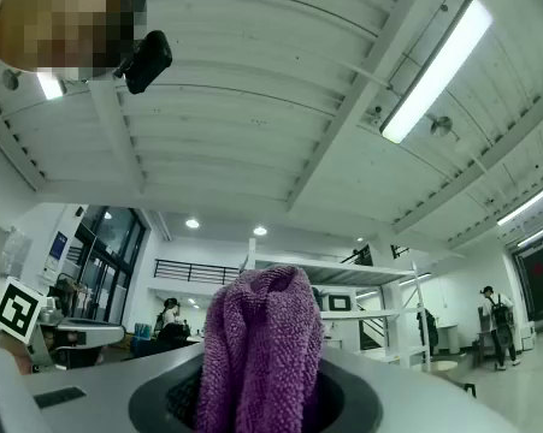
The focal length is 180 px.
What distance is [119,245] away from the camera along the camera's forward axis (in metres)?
4.76

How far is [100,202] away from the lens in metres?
1.90

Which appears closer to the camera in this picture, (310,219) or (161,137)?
(161,137)

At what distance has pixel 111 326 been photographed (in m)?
0.18

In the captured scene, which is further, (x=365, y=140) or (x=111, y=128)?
(x=365, y=140)

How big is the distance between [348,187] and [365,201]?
1.451 feet

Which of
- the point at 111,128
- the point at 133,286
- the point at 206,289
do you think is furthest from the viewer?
the point at 206,289

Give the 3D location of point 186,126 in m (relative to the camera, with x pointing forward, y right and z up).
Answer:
(1.571, -0.776, 0.866)

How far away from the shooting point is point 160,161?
73.55 inches

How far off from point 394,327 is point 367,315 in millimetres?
1067

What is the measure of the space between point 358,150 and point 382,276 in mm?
1374

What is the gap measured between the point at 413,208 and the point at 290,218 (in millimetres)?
1984

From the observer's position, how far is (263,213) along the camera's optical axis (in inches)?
90.79

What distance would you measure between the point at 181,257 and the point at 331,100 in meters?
7.83

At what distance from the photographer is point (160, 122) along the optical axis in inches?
58.44

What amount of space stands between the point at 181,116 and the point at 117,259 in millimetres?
5390

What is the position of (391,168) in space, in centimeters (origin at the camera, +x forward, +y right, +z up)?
(198.1, 140.6, 59.7)

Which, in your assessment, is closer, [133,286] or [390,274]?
[390,274]

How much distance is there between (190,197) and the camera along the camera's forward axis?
2.14 metres

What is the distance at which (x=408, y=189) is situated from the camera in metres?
2.22

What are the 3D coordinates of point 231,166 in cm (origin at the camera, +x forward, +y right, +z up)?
(200.8, -43.2, 56.2)

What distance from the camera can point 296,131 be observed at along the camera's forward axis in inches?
66.15

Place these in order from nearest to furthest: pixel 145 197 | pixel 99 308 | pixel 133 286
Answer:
pixel 145 197
pixel 99 308
pixel 133 286
